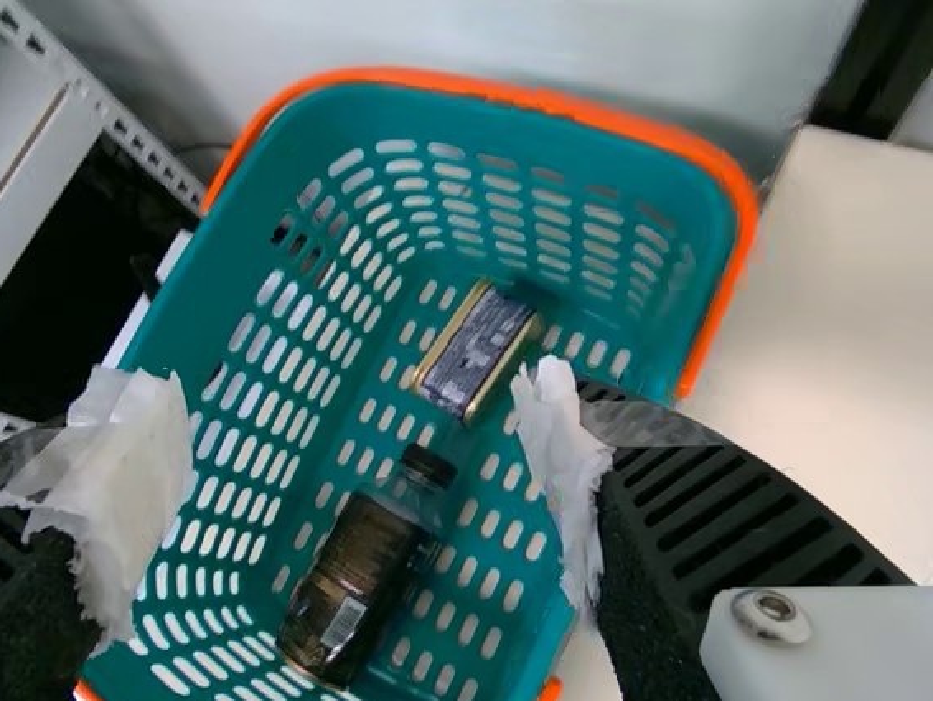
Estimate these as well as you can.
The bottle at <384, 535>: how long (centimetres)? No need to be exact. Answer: About 16 centimetres.
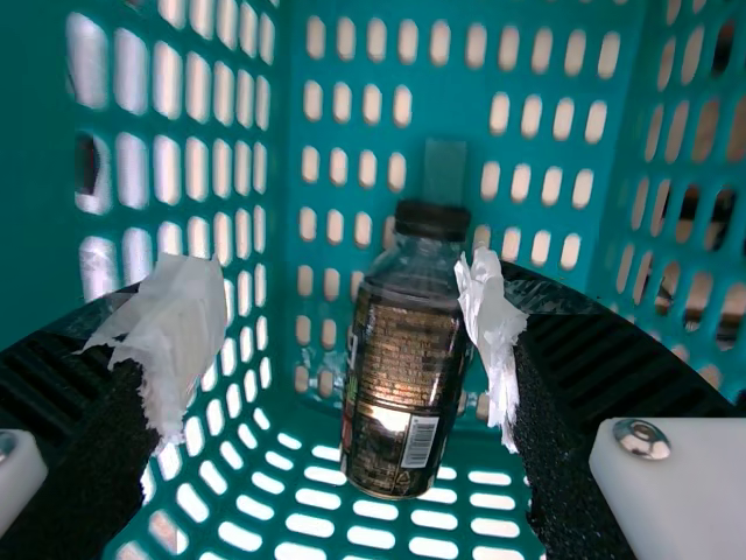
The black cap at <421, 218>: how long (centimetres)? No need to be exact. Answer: About 4 centimetres.
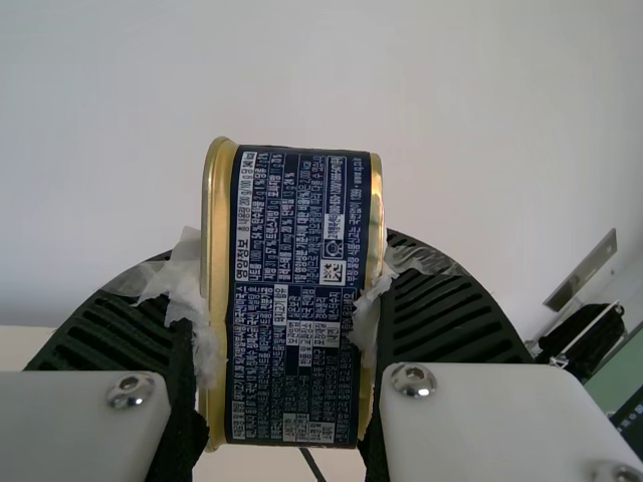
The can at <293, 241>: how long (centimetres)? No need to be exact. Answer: About 8 centimetres.
